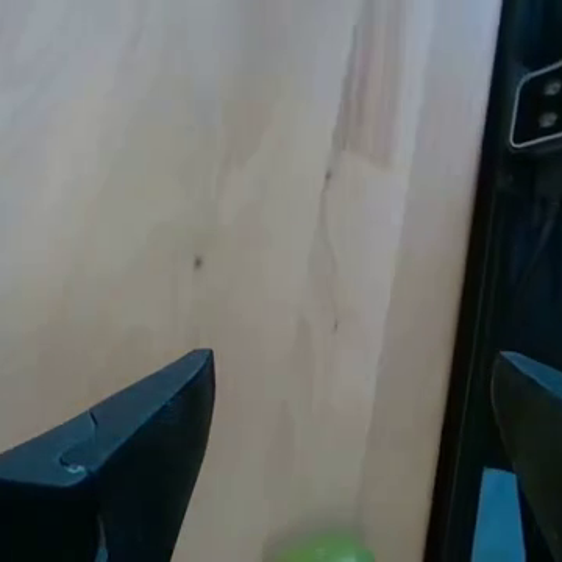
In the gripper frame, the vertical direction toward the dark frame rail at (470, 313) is down.
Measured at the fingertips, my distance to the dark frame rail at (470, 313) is 18.9 cm.
